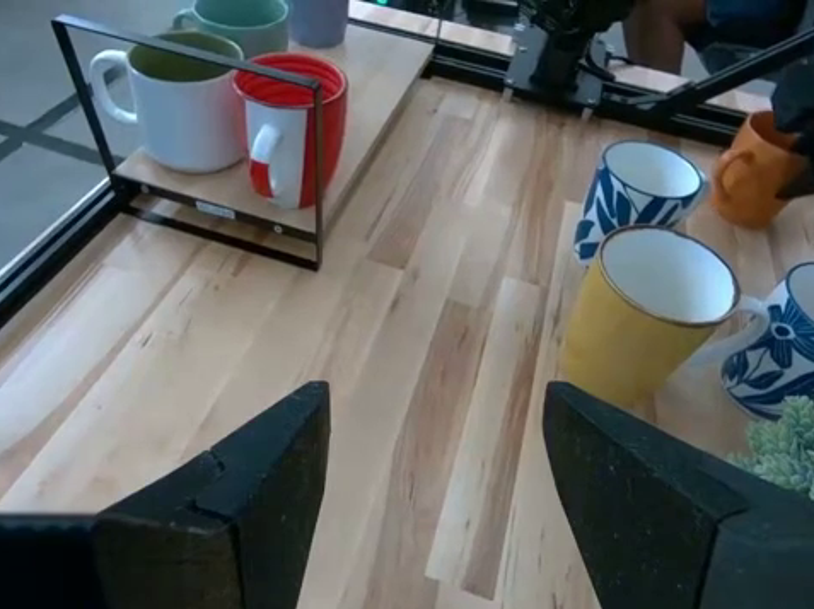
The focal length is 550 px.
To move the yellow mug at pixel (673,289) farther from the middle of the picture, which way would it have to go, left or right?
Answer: right
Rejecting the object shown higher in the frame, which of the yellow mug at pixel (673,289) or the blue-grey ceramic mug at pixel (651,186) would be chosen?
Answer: the yellow mug
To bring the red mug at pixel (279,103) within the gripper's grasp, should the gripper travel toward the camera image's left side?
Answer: yes
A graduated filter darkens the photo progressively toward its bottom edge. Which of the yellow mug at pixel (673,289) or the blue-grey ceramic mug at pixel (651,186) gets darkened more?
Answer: the yellow mug
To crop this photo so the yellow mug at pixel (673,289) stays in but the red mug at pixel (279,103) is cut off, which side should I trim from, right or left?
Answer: left
